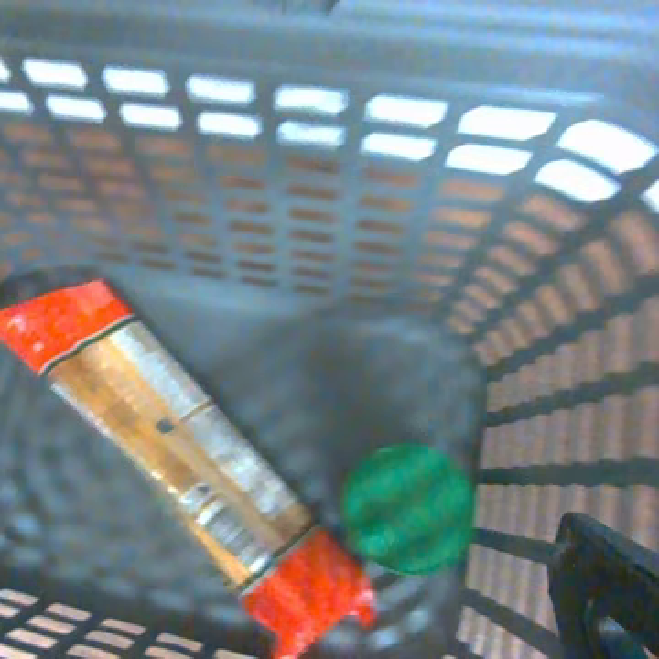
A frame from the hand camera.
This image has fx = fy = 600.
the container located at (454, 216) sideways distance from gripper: Right by 3.8 in
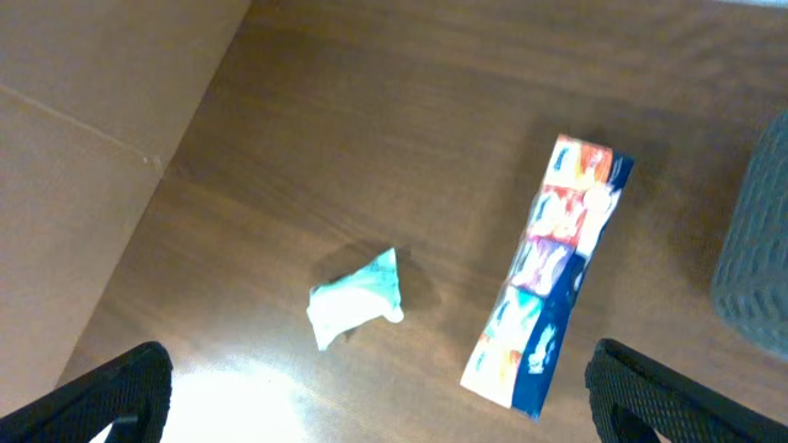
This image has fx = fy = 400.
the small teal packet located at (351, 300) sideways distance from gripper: Left by 1.9 in
